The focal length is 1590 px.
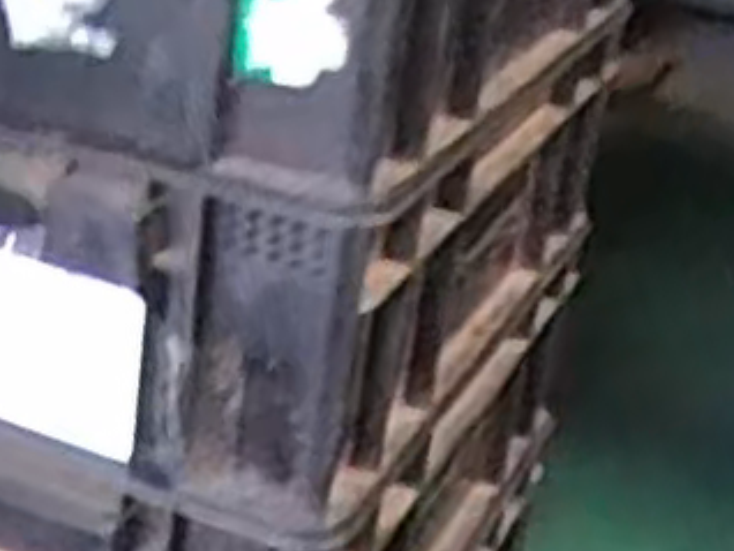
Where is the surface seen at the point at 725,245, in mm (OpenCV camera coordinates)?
(353, -30, 1586)

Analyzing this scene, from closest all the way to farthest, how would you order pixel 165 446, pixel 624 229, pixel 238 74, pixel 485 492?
pixel 238 74
pixel 165 446
pixel 485 492
pixel 624 229

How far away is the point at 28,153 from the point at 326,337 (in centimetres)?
10.6

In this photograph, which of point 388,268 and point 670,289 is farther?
point 670,289

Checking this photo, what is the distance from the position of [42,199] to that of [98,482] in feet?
0.317

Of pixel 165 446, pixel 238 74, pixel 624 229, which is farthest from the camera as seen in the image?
pixel 624 229

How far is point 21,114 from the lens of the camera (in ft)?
1.588

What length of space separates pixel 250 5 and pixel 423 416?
185 millimetres

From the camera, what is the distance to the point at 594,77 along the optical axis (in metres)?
0.689

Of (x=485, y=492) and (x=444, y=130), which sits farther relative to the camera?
(x=485, y=492)

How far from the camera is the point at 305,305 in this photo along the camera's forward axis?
0.471 metres

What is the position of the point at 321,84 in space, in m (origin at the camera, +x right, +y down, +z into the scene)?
(-0.013, -0.054, 0.447)

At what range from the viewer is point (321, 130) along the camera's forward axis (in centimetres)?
45.2

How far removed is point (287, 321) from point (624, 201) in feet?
3.689

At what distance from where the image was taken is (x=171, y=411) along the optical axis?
500 mm

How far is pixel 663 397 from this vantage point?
5.151 feet

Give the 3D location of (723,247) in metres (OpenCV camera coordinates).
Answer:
(0.351, -0.028, 1.585)

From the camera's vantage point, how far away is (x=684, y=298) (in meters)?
1.573

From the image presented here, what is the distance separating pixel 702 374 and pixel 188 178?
1.187m

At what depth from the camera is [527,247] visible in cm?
68.7

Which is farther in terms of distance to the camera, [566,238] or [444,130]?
[566,238]

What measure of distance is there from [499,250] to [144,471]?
0.204 metres

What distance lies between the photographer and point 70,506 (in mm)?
517
